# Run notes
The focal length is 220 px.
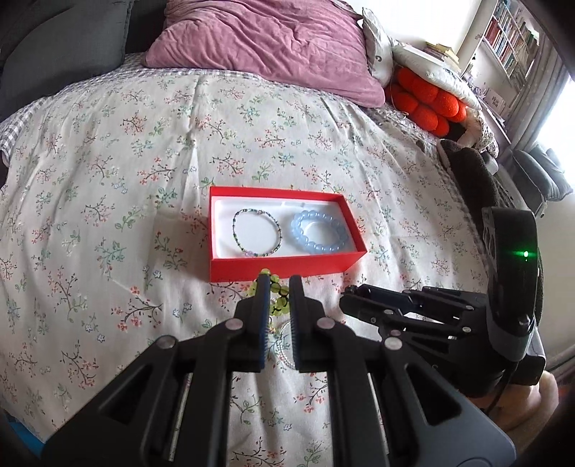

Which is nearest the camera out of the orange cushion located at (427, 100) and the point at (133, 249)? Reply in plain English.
The point at (133, 249).
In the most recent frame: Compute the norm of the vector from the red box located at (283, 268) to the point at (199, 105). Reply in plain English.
Approximately 338 mm.
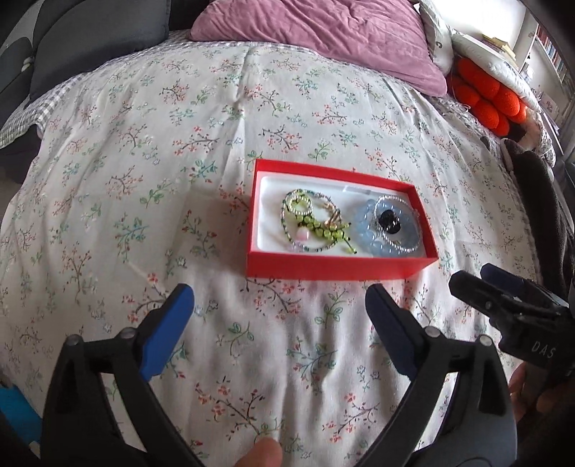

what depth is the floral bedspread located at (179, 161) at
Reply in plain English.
Looks like 240 mm.
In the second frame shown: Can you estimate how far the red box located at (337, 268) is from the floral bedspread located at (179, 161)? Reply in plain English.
Just about 212 mm.
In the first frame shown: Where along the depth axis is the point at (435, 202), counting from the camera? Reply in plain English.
Estimated at 440 mm.
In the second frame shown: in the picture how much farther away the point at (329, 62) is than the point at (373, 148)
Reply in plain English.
I'd say 93 mm.
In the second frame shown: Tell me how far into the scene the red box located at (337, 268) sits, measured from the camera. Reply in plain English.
I'd estimate 173 mm.
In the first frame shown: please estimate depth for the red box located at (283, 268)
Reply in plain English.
Maybe 233 mm.
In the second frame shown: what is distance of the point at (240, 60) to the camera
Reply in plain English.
It's about 328 mm away.
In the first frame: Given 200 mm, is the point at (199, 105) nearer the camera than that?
no
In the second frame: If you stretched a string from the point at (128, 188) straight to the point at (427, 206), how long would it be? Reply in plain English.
I get 400 mm.
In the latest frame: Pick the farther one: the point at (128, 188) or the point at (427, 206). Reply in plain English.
The point at (427, 206) is farther.
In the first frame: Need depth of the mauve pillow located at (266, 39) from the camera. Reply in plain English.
The mauve pillow located at (266, 39) sits about 478 mm away.
